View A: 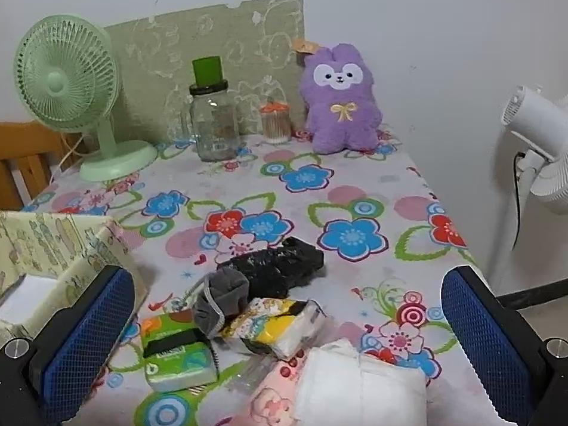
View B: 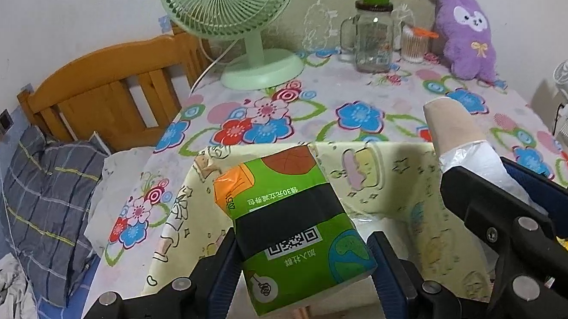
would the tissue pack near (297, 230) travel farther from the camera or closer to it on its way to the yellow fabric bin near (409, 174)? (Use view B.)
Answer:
farther
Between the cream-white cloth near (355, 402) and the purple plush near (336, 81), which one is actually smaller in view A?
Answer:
the cream-white cloth
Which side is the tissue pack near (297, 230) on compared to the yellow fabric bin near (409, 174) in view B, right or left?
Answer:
left
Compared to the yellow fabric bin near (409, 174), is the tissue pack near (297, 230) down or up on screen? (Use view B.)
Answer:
down
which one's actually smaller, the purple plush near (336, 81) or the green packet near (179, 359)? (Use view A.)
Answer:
the green packet
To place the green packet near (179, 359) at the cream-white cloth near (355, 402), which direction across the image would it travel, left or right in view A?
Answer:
right
